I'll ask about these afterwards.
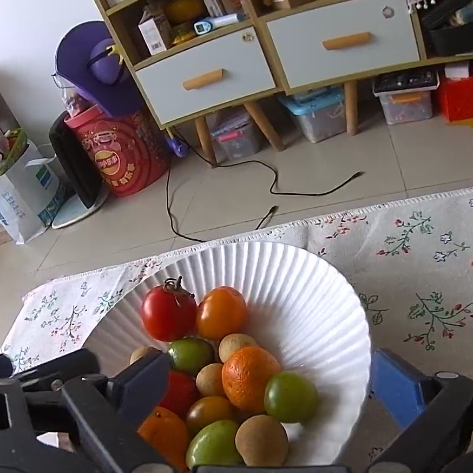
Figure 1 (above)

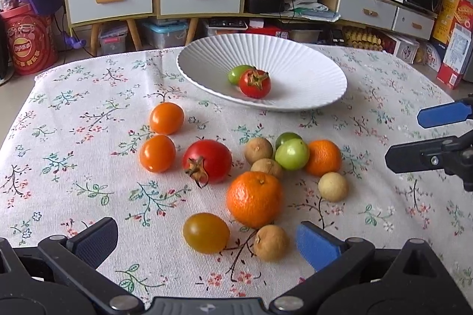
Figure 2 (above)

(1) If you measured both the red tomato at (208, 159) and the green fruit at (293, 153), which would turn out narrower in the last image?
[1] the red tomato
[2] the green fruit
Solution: 2
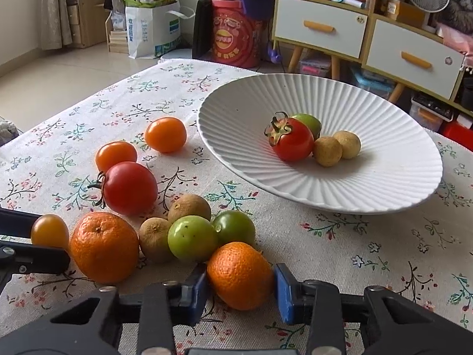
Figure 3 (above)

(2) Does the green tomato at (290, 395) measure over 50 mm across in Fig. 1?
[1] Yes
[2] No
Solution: 2
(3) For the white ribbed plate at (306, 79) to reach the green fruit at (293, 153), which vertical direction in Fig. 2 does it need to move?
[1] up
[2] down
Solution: 2
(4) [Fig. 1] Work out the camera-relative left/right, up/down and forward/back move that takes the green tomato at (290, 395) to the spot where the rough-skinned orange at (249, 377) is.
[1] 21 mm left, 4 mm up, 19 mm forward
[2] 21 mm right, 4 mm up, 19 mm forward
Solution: 1
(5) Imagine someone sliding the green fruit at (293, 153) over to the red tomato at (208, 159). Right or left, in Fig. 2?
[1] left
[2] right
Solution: 1
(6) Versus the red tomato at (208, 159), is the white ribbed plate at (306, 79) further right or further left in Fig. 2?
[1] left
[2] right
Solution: 2
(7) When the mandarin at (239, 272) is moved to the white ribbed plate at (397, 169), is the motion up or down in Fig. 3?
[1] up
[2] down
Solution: 1
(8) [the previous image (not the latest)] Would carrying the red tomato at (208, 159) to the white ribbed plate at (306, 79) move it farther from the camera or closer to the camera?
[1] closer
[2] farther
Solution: 2
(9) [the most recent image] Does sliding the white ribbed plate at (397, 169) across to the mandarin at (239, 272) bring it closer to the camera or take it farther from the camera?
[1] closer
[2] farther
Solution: 1
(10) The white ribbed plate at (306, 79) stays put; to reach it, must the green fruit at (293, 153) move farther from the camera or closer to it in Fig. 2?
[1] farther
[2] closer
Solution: 1
